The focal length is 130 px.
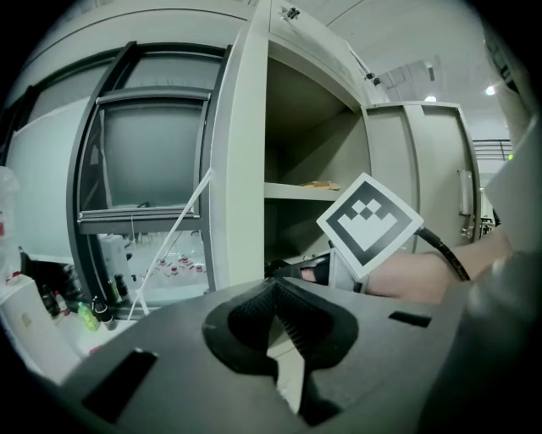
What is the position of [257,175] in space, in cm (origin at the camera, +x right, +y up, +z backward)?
(-1.3, 3.4, -10.4)

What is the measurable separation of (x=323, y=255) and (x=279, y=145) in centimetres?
52.8

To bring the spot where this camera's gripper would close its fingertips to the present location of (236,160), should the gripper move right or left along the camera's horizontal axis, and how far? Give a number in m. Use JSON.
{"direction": "left", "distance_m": 0.038}

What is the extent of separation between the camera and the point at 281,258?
17.02 inches

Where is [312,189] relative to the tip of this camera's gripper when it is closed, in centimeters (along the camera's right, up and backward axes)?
(6.1, 9.9, -10.0)

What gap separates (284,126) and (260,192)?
39.4 centimetres

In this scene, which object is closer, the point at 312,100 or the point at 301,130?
the point at 312,100

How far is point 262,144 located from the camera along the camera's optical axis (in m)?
0.11

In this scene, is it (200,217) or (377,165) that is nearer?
(377,165)

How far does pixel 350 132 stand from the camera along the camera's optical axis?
265mm

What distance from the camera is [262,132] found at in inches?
4.26

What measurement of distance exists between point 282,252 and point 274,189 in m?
0.37

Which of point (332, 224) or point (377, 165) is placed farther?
point (377, 165)

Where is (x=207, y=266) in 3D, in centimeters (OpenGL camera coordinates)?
(-37.9, -29.8, -68.2)

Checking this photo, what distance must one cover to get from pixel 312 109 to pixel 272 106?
4.31 inches

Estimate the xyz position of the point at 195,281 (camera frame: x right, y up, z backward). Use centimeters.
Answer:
(-83.7, -71.7, -118.5)

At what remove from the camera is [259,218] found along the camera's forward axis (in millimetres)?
113

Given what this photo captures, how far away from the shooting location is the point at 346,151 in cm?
28.3

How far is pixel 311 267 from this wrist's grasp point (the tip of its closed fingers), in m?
0.04

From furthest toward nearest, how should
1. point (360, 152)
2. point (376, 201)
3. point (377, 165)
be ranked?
1. point (360, 152)
2. point (377, 165)
3. point (376, 201)

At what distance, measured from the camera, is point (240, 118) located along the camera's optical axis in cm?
8.7

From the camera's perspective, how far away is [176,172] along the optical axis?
28.91 inches

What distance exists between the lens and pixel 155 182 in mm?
685

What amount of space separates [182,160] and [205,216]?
46.0cm

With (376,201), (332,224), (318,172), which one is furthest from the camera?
(318,172)

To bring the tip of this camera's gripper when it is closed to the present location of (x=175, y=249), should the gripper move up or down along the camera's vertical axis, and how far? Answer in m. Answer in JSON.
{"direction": "down", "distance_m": 0.321}

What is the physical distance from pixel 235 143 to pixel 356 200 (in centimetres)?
11.9
